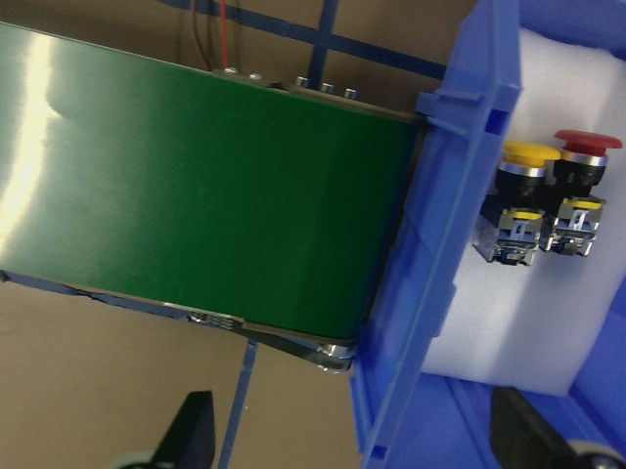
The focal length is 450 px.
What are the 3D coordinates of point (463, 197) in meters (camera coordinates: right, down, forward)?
(0.064, -0.015, 0.201)

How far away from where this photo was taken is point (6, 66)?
248 mm

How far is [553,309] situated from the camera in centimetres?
36.9

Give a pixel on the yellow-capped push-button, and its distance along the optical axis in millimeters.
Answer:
[516,195], 298 millimeters

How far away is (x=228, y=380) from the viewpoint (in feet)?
1.315

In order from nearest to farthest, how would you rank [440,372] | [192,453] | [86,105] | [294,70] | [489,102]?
1. [192,453]
2. [489,102]
3. [86,105]
4. [294,70]
5. [440,372]

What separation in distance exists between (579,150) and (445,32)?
119 mm

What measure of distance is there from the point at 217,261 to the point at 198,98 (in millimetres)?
100

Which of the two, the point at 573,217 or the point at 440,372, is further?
the point at 440,372

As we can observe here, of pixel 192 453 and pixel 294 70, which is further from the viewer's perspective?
pixel 294 70

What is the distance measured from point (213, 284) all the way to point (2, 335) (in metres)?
0.231

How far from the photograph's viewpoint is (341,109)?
0.838ft

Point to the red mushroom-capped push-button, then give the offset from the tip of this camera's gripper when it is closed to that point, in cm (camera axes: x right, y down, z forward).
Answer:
[577, 195], offset (15.9, -8.3, 13.7)

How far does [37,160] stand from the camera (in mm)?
266

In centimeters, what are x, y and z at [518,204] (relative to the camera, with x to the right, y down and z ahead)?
(13.3, -1.8, 30.0)

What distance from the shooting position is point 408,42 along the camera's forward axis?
1.013 ft

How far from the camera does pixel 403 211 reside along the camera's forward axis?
0.973 feet

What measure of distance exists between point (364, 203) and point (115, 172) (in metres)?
0.149

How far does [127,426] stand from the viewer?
418 millimetres
